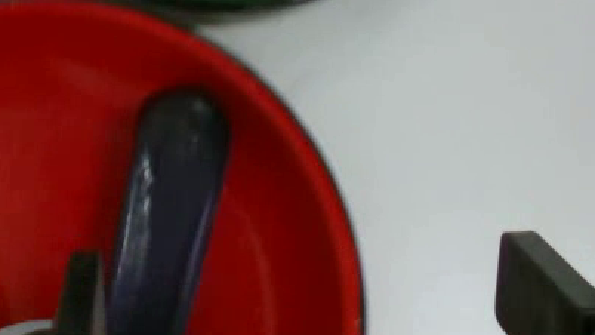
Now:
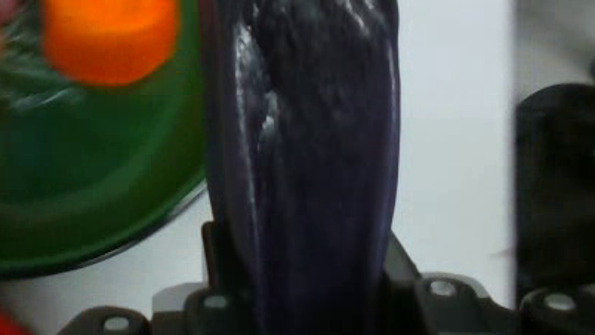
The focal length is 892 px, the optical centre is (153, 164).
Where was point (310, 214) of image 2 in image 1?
out of view
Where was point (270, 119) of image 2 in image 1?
out of view
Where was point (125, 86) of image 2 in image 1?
out of view
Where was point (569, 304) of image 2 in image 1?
out of view
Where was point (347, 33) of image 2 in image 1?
out of view
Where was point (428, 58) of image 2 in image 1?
out of view
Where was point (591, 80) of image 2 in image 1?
out of view
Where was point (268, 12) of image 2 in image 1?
out of view
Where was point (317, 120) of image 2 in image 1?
out of view
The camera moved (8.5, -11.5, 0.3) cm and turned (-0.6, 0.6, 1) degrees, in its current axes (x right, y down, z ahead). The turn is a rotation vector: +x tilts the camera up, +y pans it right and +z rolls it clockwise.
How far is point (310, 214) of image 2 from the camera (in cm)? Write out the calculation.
Match in image 1: out of view, so can't triangulate
Depth by eye ≈ 16.5 cm
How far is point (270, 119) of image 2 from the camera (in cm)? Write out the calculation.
Match in image 1: out of view, so can't triangulate
Depth by eye ≈ 16.2 cm
